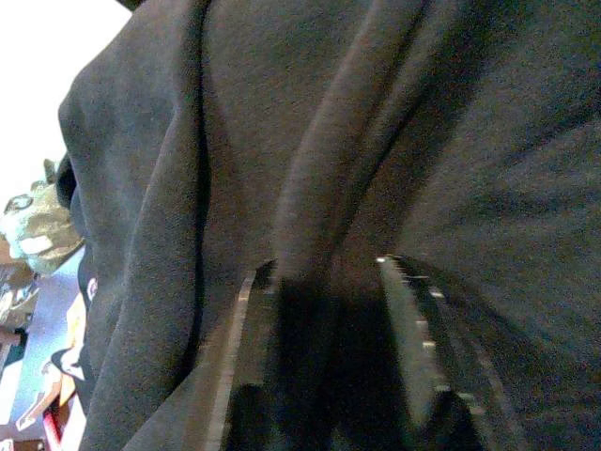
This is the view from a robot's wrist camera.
Prompt: Checking: how far is the spot at pixel (390,22) from the spot at pixel (576,328) in millimetres?
Response: 82

Prompt: Which is nearest the camera out of the spot at pixel (576,328) and the spot at pixel (414,126)?
Response: spot at pixel (576,328)

Prompt: Which is at less depth: the spot at pixel (390,22) or the spot at pixel (36,417)?
Response: spot at pixel (390,22)

